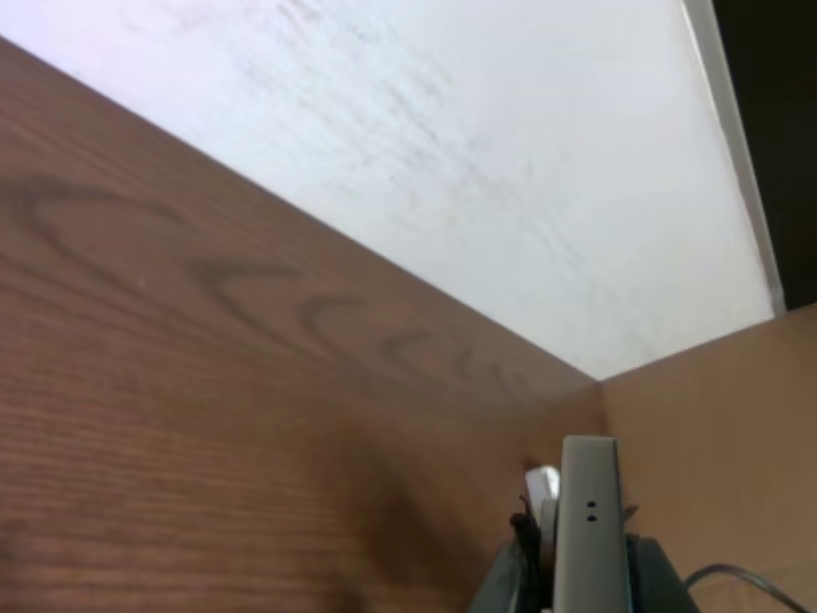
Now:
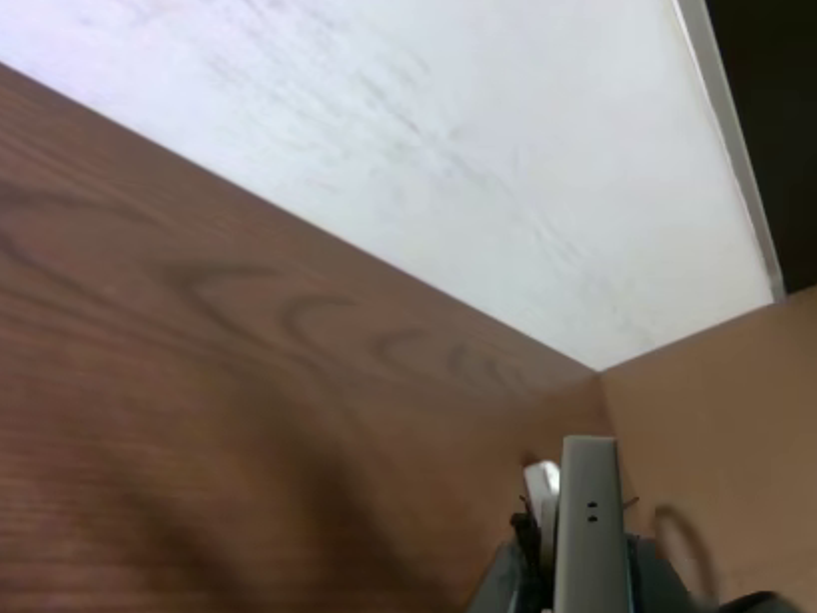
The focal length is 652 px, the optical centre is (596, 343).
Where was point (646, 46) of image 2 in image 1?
[660, 66]
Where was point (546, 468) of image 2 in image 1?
[547, 472]
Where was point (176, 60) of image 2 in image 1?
[214, 66]
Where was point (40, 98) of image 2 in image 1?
[84, 99]
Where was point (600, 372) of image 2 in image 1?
[601, 381]
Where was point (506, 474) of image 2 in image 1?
[508, 477]
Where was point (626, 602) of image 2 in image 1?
on the gripper
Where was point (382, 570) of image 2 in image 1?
[389, 564]
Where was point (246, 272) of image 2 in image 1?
[268, 271]
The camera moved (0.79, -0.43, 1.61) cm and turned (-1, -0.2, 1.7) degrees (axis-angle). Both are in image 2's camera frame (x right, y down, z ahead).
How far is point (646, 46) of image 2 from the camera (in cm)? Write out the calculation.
In image 1: (660, 66)
Lens distortion: small
Without the rotation = (660, 66) rotated by (1, 0.2, -1.7) degrees = (654, 51)
Disparity in x = 654 - 646 = 8 px, too small to triangulate
Estimated depth ≈ 50.7 cm
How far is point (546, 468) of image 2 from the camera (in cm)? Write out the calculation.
In image 1: (547, 472)
Lens distortion: small
Without the rotation = (547, 472) rotated by (1, 0.2, -1.7) degrees = (553, 462)
Disparity in x = 553 - 546 = 7 px, too small to triangulate
Estimated depth ≈ 80.4 cm
